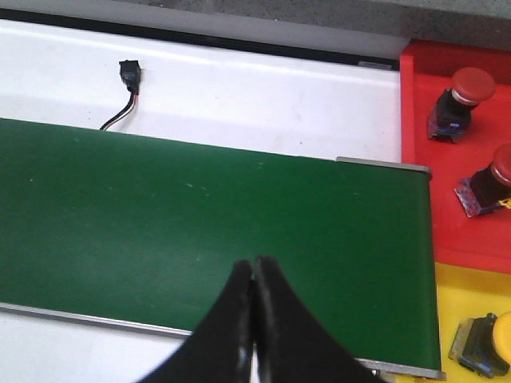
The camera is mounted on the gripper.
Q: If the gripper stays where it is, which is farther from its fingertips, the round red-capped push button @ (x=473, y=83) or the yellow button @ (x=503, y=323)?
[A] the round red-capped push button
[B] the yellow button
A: A
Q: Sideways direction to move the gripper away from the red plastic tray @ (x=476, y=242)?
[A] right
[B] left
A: B
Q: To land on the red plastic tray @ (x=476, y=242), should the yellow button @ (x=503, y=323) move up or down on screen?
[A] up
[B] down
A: A
